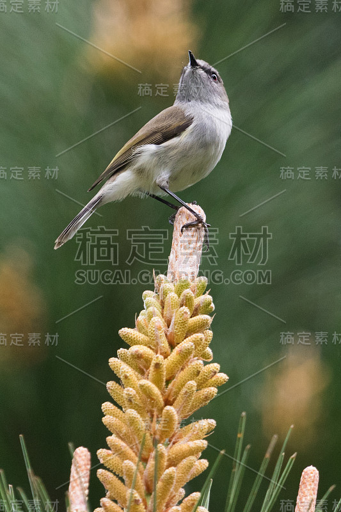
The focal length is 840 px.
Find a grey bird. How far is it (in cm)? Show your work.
Pixel: (169, 147)
Edges: (56, 247), (223, 86)
Span in pixels = sqrt((223 - 56)^2 + (247 - 86)^2) = 232 px
Physical span ≈ 9.8 cm
Depth = focal length * physical span / span in pixels = 840 * 9.8 / 232 = 35.5 cm
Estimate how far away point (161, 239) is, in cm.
24.6
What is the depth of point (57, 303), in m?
0.235
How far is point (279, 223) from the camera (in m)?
0.250
